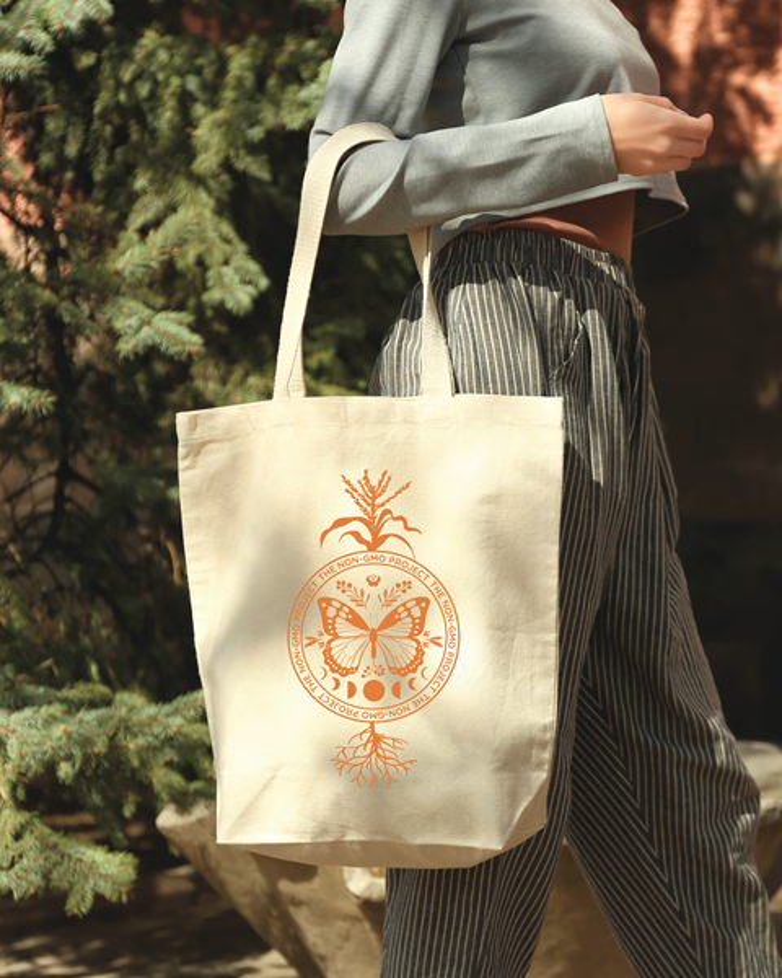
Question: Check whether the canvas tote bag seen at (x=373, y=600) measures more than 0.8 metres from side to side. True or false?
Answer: False

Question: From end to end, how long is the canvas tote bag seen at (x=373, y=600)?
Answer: 0.69 metres

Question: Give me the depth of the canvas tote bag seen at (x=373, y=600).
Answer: 1.55 metres

